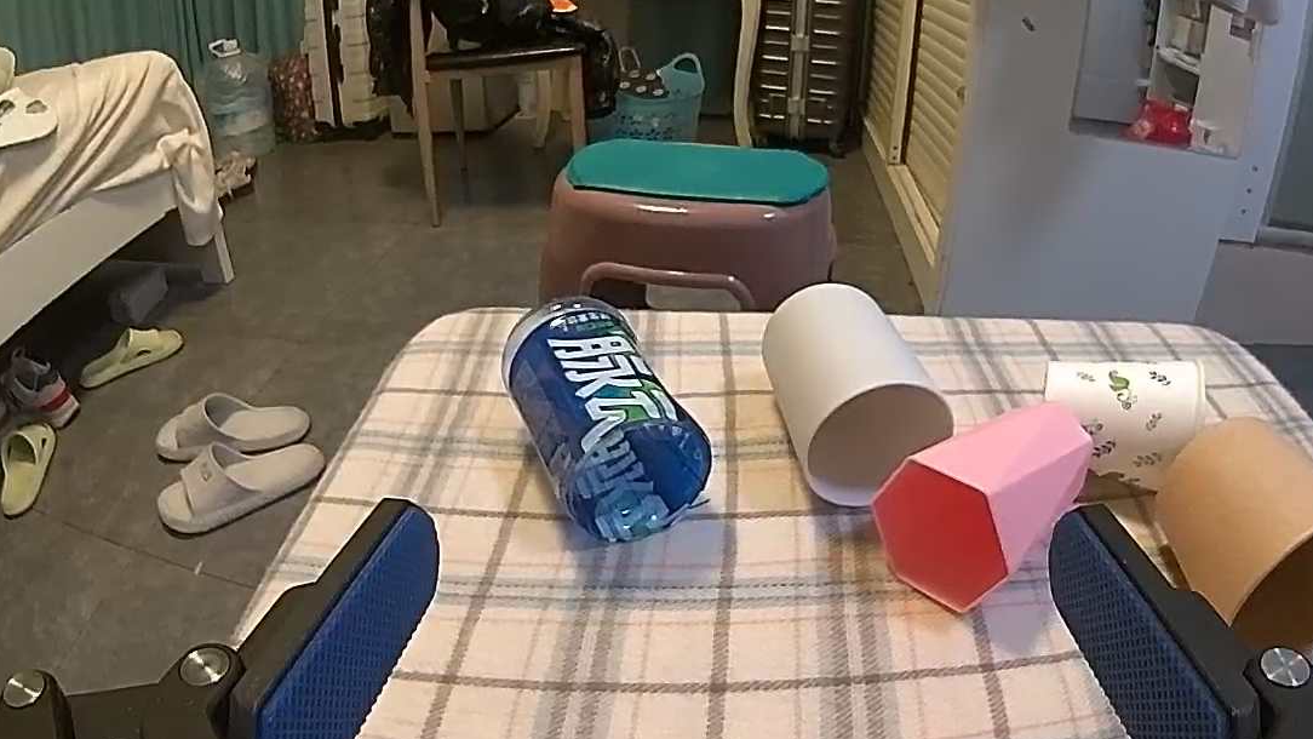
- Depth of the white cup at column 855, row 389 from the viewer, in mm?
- Around 308 mm
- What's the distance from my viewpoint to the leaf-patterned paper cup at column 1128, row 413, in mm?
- Around 321 mm
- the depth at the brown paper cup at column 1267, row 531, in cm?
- Around 21.8 cm
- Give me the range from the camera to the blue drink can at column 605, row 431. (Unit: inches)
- Around 11.0 in
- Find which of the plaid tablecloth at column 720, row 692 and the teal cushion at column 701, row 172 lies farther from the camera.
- The teal cushion
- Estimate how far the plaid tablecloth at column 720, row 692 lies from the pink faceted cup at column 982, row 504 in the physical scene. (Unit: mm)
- Around 118 mm
